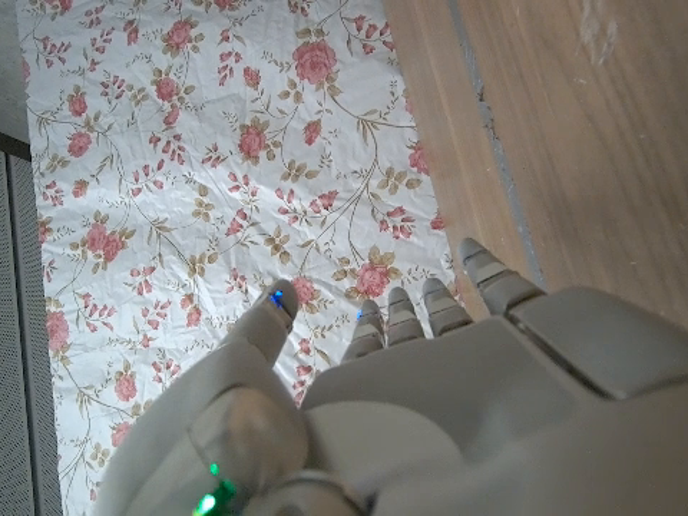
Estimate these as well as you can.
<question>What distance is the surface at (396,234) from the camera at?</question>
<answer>~54.0 centimeters</answer>
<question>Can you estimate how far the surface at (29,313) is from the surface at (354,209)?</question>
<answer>~145.8 centimeters</answer>
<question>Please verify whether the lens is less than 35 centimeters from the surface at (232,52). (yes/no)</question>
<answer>no</answer>
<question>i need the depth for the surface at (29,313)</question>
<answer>~121.9 centimeters</answer>
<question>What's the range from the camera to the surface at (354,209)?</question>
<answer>~55.8 centimeters</answer>
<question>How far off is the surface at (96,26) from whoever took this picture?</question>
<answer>~71.0 centimeters</answer>
